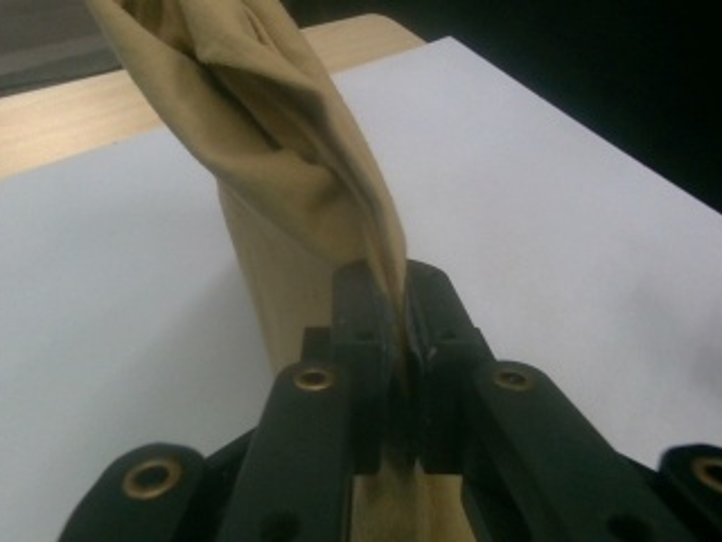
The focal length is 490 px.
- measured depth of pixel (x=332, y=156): 98 millimetres.
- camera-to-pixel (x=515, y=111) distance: 487 millimetres.
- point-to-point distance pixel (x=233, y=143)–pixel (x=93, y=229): 212 millimetres.
